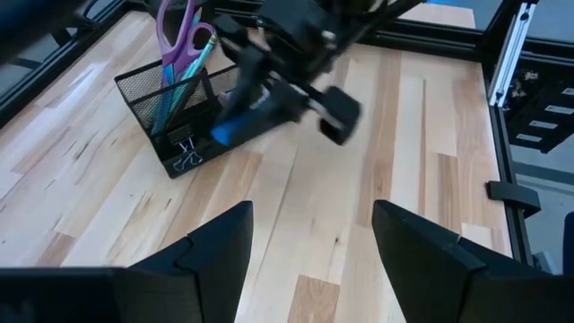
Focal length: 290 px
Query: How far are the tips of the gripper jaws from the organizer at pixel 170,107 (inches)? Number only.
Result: 12.5
